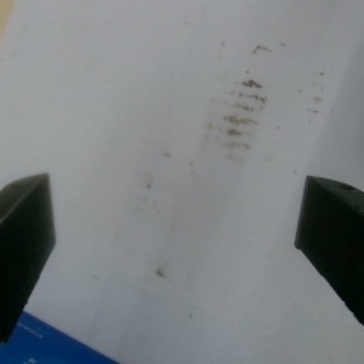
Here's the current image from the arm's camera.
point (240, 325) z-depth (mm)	268
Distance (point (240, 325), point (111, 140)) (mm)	192
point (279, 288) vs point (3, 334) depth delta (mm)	200
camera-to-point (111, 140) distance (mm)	301
